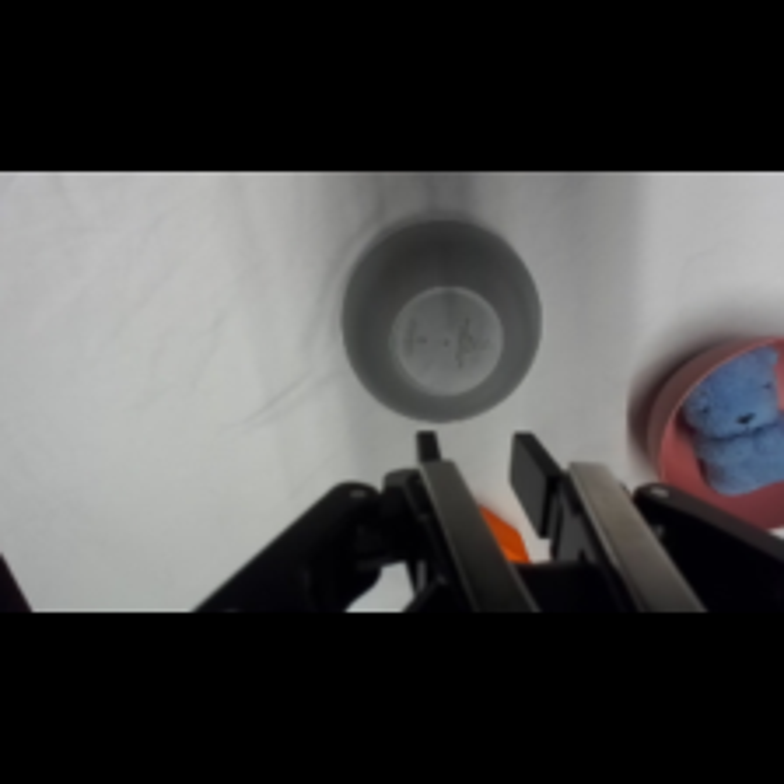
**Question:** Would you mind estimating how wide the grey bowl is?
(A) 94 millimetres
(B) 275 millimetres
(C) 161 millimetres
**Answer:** (C)

